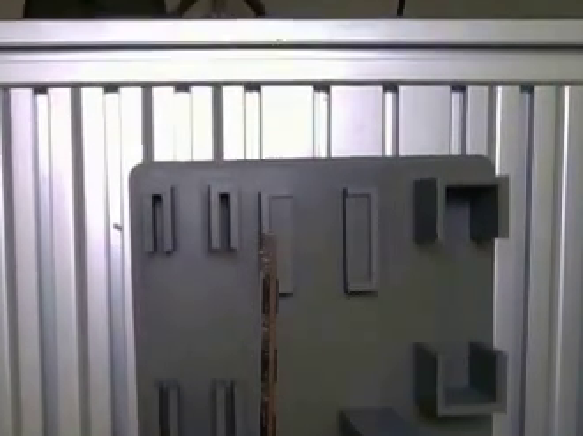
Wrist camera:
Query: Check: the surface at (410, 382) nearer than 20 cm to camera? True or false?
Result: False
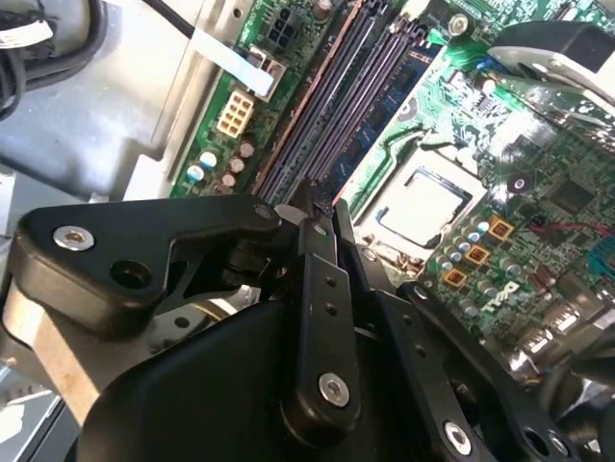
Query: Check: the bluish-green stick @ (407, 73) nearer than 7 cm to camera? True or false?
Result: False
